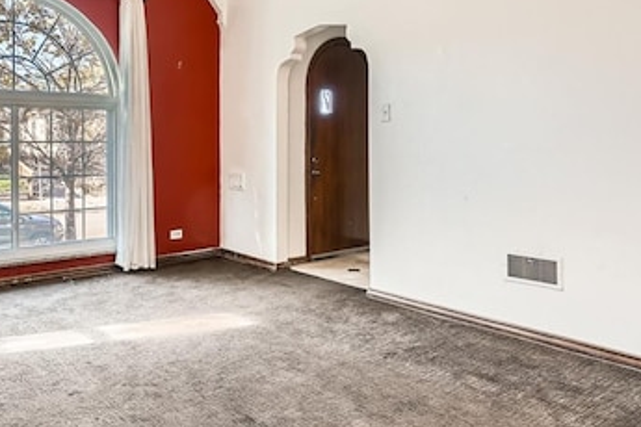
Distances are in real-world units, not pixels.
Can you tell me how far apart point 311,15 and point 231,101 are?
4.51ft

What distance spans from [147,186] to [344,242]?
2254 mm

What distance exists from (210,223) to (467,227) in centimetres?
290

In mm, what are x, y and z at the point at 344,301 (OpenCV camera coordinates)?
(162, 662, 4726)

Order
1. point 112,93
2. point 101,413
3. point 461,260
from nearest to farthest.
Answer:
point 101,413
point 461,260
point 112,93

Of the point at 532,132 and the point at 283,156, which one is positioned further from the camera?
the point at 283,156

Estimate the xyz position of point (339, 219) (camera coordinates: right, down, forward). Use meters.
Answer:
(0.17, 0.05, 6.40)

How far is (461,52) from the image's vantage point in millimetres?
4160

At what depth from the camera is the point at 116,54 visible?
17.2 feet

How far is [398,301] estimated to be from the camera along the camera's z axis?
4.71m

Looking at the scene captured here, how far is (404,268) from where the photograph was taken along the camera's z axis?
4.68 m

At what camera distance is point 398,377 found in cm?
327

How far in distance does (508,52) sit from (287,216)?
264cm

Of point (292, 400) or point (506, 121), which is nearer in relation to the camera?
point (292, 400)

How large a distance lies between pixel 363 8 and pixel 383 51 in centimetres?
43

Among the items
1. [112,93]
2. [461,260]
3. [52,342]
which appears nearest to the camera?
[52,342]

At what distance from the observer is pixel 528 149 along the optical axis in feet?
12.9

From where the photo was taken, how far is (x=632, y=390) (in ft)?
10.7

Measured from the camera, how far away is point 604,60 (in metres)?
3.54

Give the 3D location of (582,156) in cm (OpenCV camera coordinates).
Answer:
(151, -35, 369)

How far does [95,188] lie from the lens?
17.6 feet

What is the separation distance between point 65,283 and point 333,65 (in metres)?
3.32

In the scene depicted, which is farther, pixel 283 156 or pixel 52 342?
pixel 283 156
